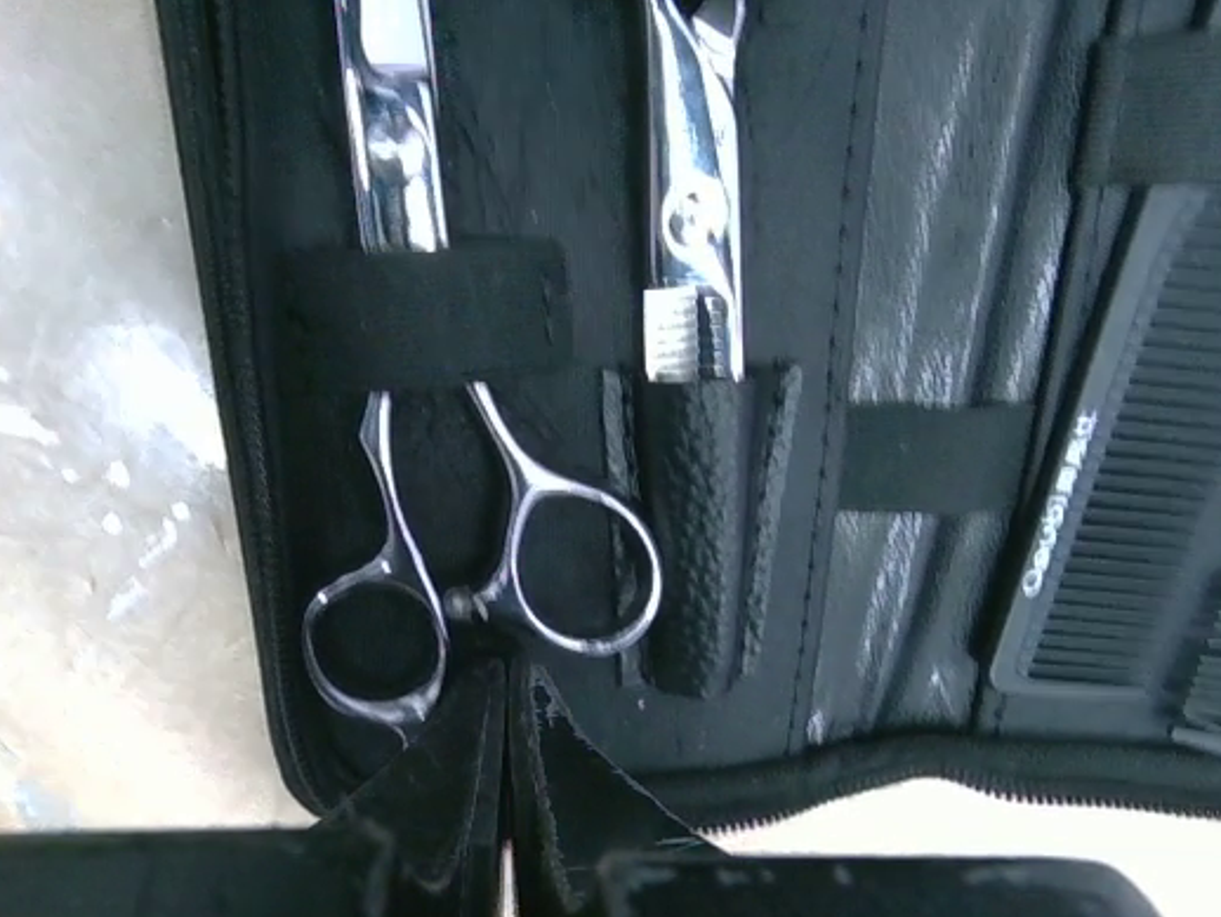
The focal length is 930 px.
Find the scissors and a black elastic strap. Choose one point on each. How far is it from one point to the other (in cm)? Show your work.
Scissors: at (390, 57), depth ≈ 11.5 cm
Black elastic strap: at (479, 307), depth ≈ 12.4 cm
Difference in the image plane ≈ 3.1 cm
Depth difference = 12.4 − 11.5 = 0.9 cm
Straight-line distance = √(difference in the image plane² + depth difference²) = √(3.1² + 0.9²) = 3.2 cm
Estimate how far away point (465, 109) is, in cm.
11.8
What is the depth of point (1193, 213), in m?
0.128
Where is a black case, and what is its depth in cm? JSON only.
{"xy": [929, 258], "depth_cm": 13.5}
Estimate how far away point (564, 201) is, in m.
0.124
